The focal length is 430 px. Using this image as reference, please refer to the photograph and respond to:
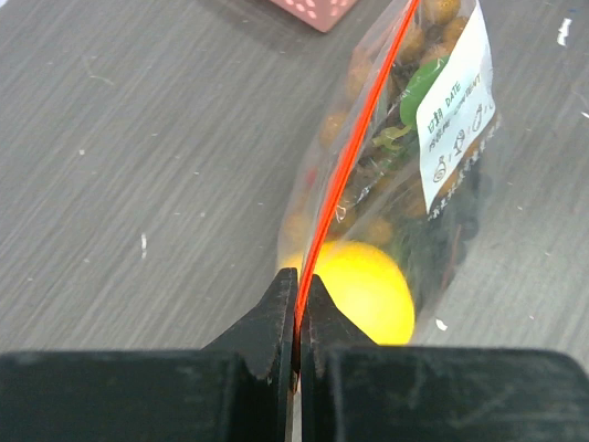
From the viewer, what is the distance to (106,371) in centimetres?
3.4

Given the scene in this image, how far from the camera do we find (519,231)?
0.364m

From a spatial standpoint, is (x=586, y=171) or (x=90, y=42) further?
(x=90, y=42)

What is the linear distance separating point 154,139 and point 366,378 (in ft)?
1.417

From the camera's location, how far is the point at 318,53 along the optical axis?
43.8cm

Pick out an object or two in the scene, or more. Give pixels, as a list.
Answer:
- yellow fruit (363, 292)

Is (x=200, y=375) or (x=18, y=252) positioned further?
(x=18, y=252)

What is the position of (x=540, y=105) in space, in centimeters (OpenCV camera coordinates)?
(22.8, -10.7, 39.5)

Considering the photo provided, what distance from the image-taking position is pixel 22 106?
1.509 feet

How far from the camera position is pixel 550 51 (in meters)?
0.410

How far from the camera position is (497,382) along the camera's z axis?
3.2cm

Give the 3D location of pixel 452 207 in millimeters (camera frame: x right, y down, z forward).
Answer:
(138, -12, 376)

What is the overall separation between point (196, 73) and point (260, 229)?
18.2cm

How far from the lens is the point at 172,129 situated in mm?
431

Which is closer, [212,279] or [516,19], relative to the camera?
[212,279]

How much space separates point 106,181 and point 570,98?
0.444 metres

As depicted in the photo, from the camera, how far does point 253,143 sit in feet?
1.366

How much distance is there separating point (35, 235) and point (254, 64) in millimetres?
271
